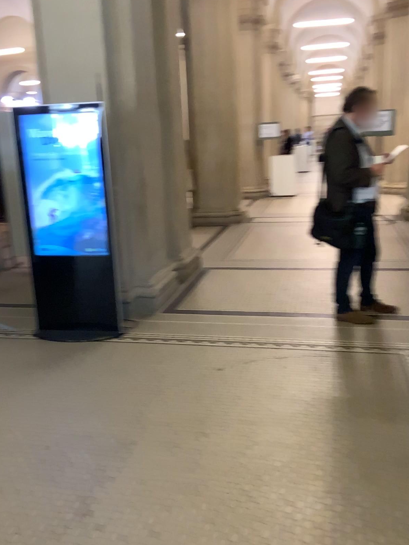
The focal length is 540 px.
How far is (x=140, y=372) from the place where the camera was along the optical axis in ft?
12.1

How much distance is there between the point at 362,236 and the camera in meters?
4.14

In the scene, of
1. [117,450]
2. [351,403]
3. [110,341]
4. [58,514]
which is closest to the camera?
[58,514]

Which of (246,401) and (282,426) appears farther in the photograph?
(246,401)

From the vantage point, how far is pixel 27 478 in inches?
101

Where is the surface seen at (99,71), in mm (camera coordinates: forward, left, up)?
(4474, 868, 1662)

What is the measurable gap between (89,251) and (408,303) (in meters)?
2.70

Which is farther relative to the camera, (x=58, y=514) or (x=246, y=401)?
(x=246, y=401)

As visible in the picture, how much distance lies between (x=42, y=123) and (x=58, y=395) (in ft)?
6.94

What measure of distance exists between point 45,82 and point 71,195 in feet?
3.31

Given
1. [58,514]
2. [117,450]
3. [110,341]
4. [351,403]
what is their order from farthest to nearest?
[110,341] > [351,403] > [117,450] > [58,514]

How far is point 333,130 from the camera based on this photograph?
406 cm

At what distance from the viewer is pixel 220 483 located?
248 centimetres

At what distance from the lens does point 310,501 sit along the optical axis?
7.64 ft

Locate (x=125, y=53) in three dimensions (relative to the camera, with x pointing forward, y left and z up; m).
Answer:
(4.57, 0.67, 1.85)

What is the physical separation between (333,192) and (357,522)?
2477 millimetres

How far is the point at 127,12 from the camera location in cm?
454

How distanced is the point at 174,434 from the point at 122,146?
268 centimetres

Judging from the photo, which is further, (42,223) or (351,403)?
(42,223)

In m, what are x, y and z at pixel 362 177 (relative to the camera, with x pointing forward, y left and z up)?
(4.02, -1.17, 0.70)

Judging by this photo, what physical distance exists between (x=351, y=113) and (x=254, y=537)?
317 centimetres

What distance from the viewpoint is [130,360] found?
12.8ft

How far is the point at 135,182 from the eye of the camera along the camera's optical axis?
492 centimetres
